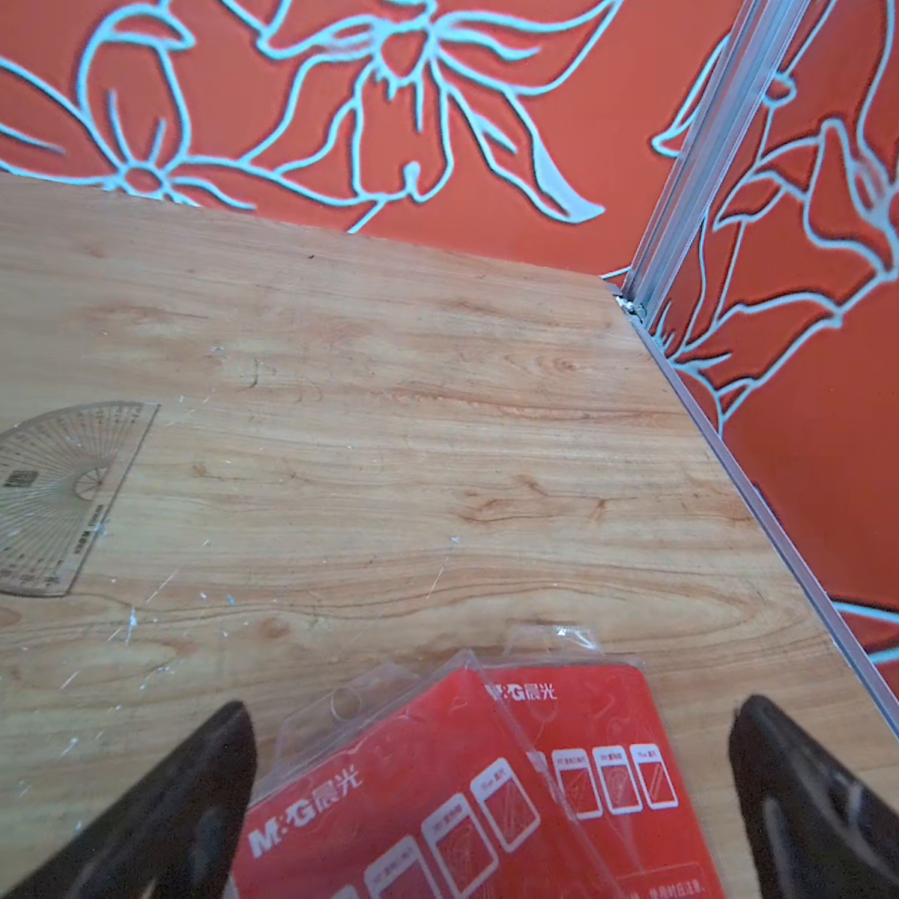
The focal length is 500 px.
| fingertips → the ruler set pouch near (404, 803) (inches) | 2.8 |
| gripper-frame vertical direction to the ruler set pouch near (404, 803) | down |
